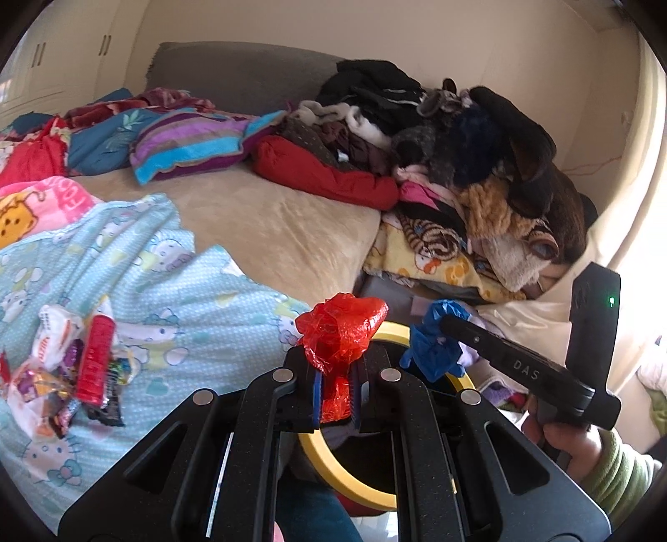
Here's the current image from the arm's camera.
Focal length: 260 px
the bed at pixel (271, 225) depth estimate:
22.2 in
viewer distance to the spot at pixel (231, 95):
48.7 in
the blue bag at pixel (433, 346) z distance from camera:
8.5 in
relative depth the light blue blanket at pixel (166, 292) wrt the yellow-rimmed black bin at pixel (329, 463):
4.5 in
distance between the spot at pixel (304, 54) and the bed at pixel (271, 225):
52.4 in
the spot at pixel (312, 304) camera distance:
16.6 in
